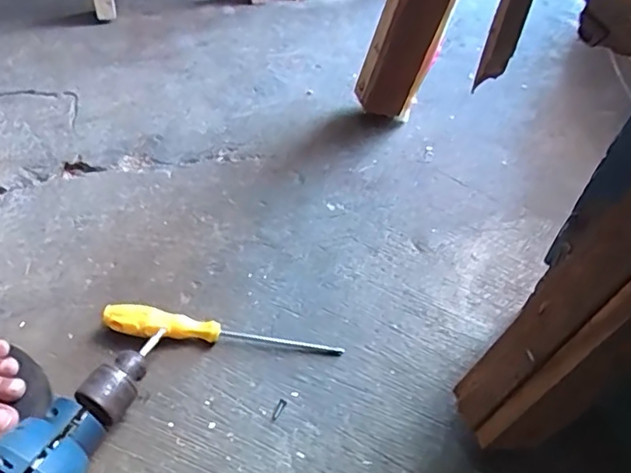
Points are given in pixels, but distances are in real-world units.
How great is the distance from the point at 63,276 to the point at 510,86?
2.264ft

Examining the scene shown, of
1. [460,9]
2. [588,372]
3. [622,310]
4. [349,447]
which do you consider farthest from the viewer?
[460,9]

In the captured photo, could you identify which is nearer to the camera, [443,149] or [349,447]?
[349,447]

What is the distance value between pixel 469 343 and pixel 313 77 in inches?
18.24

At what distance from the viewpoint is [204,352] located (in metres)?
0.532

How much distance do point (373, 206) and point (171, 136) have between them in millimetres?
276

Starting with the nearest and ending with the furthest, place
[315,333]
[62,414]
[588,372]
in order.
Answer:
[588,372], [62,414], [315,333]

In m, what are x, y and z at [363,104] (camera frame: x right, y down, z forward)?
(0.065, -0.179, 0.785)

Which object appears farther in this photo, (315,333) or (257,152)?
(257,152)

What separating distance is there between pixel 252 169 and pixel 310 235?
12.8cm

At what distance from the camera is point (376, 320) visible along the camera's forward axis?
0.571m

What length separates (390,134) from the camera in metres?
0.774

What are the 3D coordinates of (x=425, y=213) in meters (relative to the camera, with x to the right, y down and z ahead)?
(0.127, -0.027, 0.675)

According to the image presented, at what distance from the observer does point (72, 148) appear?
71.0 centimetres

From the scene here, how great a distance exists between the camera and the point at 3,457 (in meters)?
0.370

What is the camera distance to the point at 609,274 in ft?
1.172

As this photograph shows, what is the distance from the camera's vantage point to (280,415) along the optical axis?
498 millimetres

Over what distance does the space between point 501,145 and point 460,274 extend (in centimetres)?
24.2

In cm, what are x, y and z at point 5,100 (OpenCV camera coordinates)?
(-42.3, -18.6, 76.9)

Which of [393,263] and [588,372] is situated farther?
[393,263]

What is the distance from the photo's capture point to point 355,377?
0.529 meters

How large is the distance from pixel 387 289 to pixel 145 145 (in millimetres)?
357

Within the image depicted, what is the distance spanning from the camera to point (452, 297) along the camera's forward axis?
59.8cm
